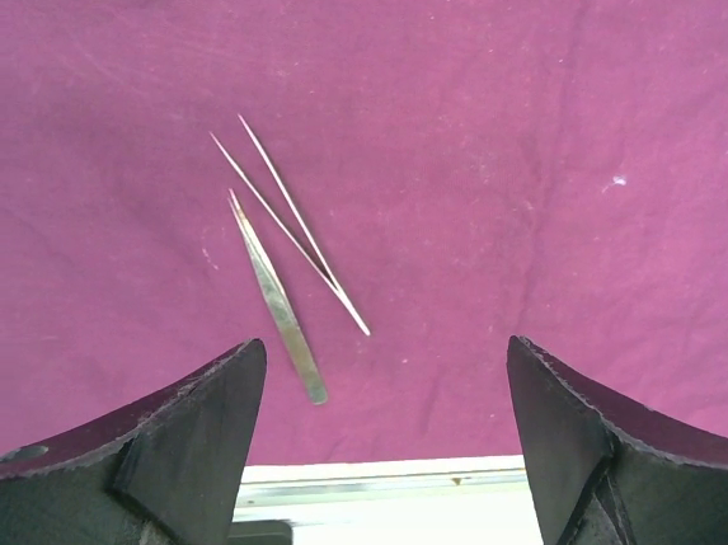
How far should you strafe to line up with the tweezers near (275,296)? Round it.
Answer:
7 centimetres to the left
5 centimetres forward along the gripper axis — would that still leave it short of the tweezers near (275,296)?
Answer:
yes
